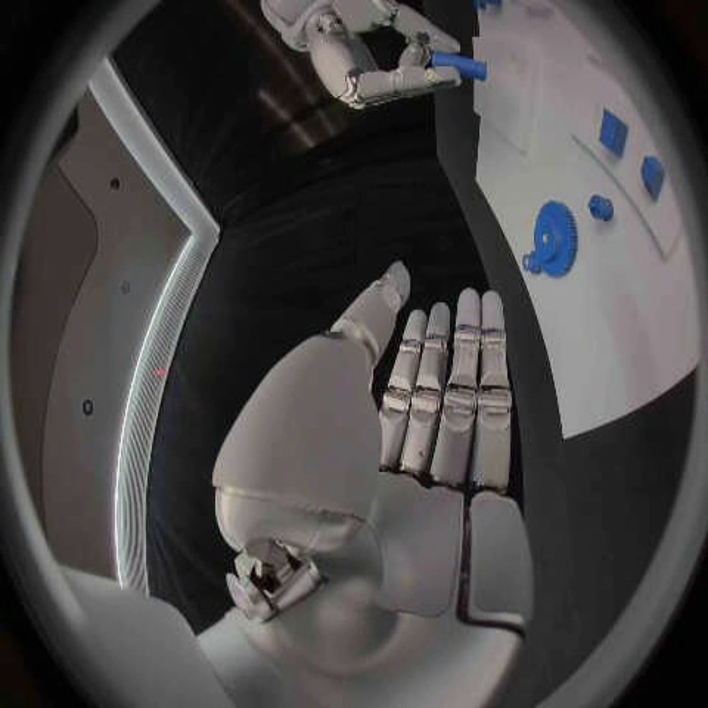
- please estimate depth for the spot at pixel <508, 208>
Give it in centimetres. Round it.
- 21 cm
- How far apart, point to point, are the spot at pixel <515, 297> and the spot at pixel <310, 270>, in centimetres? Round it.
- 93 cm
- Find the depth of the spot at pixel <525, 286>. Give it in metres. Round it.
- 0.20 m
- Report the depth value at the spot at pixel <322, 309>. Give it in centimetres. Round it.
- 88 cm
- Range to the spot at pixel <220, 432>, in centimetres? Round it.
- 85 cm
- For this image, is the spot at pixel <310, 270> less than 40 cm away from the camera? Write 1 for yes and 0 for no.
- 0
